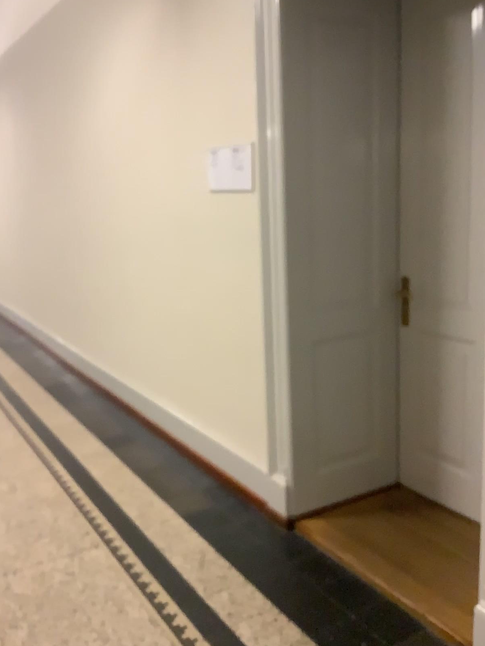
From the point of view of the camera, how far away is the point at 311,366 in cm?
292

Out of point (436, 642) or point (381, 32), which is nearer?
point (436, 642)

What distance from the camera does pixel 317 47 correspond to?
8.79 feet

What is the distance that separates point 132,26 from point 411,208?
7.04ft

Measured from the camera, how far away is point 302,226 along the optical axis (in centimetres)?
278

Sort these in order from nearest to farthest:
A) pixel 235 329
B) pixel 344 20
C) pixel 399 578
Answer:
1. pixel 399 578
2. pixel 344 20
3. pixel 235 329

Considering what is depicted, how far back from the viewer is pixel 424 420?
311 cm

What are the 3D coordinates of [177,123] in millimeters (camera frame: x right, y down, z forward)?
(-354, -1095, 3555)

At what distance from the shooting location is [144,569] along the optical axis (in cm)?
274

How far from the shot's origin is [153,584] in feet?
8.66

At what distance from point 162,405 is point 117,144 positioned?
1785 mm

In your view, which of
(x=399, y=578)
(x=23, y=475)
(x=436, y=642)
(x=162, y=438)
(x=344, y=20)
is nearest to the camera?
(x=436, y=642)

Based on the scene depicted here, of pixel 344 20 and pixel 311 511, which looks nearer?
pixel 344 20

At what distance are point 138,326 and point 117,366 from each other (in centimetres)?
62

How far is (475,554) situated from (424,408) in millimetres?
671

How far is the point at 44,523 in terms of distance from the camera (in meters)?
3.14

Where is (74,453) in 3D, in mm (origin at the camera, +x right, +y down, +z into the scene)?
(-991, 773, 3918)

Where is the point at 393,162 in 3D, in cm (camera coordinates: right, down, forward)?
(70, -75, 303)

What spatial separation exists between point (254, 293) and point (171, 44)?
1.51 metres

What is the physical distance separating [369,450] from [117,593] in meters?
1.34

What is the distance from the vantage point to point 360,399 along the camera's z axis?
10.3 feet

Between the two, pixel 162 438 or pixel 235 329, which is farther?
pixel 162 438

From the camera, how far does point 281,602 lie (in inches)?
98.2
